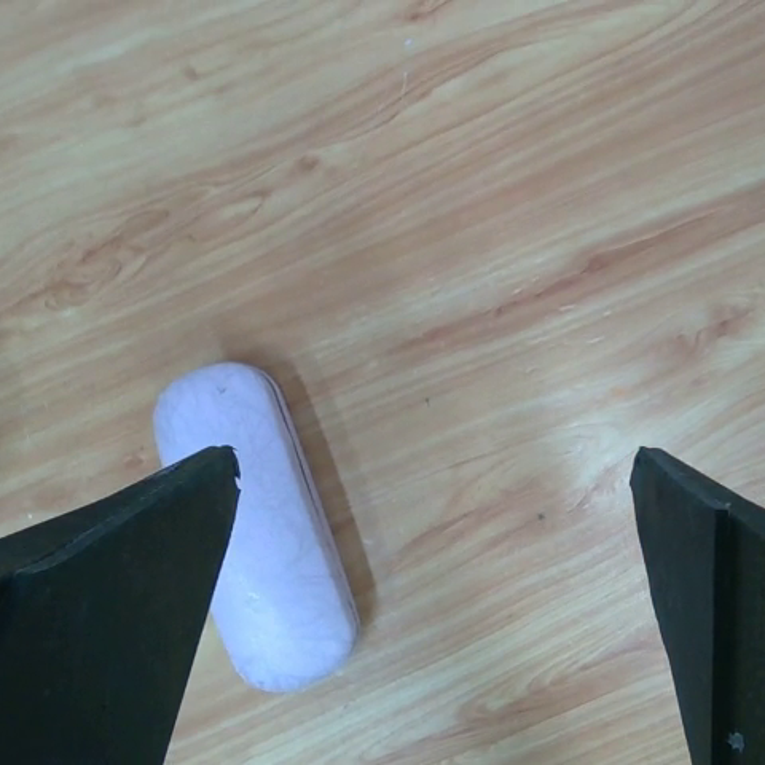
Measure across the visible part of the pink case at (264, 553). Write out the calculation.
True size: about 15.7 cm
Edges: (203, 368), (308, 684)
Size in the image = sqrt((308 - 203)^2 + (684 - 368)^2) = 333 px
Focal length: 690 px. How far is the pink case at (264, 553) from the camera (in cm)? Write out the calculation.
Depth = focal length * true size / size in the image = 690 * 15.7 / 333 = 32.5 cm
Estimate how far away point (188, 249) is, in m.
0.364
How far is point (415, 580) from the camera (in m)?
0.348
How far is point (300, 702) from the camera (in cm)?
34.8
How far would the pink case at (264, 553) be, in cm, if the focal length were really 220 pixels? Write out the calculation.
Depth = focal length * true size / size in the image = 220 * 15.7 / 333 = 10.4 cm
